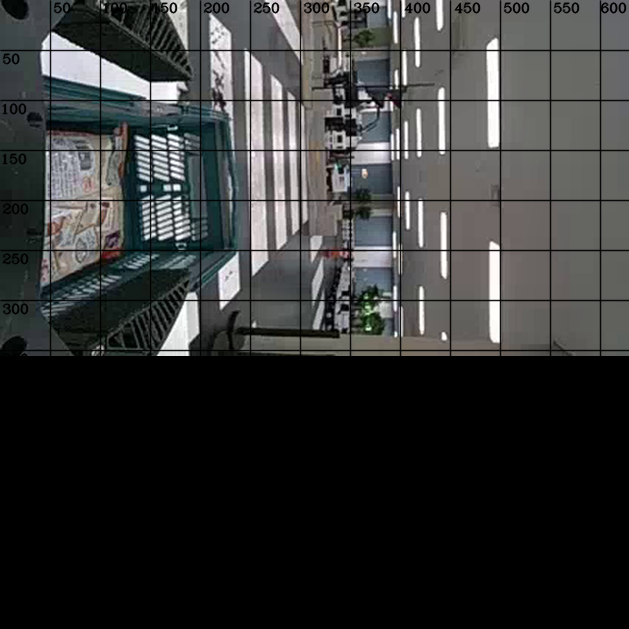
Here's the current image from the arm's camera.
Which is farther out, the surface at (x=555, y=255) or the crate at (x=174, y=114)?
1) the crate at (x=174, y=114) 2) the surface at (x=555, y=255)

2)

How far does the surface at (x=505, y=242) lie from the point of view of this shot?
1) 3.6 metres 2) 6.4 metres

1)

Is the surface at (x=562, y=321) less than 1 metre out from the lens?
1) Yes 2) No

2)

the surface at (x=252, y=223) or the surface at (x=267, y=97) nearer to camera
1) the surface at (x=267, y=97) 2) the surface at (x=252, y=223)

2)

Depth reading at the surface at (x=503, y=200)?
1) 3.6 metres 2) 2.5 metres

1)

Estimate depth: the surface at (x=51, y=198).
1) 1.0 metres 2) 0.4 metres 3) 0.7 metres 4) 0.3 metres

4)

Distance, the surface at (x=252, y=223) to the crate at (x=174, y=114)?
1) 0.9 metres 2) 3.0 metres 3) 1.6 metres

2)

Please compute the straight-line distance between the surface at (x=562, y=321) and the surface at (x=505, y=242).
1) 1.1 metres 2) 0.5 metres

1)

